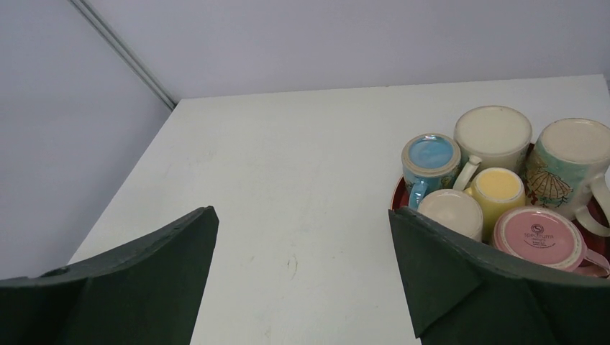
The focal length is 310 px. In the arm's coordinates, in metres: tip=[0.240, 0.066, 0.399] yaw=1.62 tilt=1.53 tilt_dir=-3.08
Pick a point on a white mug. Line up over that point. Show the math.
White mug: at (451, 212)
Spot straight below the gripper: (399, 342)
Error right in the picture ≈ 0.099 m
Error up in the picture ≈ 0.115 m
Picture right, in the arm's axes = (cos(yaw), sin(yaw)) = (cos(1.62), sin(1.62)) = (-0.049, 0.999)
Picture up, in the arm's axes = (-sin(yaw), cos(yaw)) = (-0.999, -0.049)
Move = error right × picture right + error up × picture up = 0.099 × (-0.049, 0.999) + 0.115 × (-0.999, -0.049) = (-0.120, 0.093) m
Target = tip + move = (0.240, 0.066) + (-0.120, 0.093) = (0.120, 0.159) m
Length of the move = √((-0.120)² + 0.093²) = 0.152 m
Lined up already (within 0.02 m)? 0.152 ≥ 0.02, so no
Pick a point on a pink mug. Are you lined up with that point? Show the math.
Pink mug: at (541, 237)
Spot straight below the gripper: (399, 342)
Error right in the picture ≈ 0.187 m
Error up in the picture ≈ 0.080 m
Picture right, in the arm's axes = (cos(yaw), sin(yaw)) = (cos(1.62), sin(1.62)) = (-0.049, 0.999)
Picture up, in the arm's axes = (-sin(yaw), cos(yaw)) = (-0.999, -0.049)
Move = error right × picture right + error up × picture up = 0.187 × (-0.049, 0.999) + 0.080 × (-0.999, -0.049) = (-0.089, 0.183) m
Target = tip + move = (0.240, 0.066) + (-0.089, 0.183) = (0.151, 0.249) m
Length of the move = √((-0.089)² + 0.183²) = 0.203 m
Lined up (within 0.02 m)? 0.203 ≥ 0.02, so no
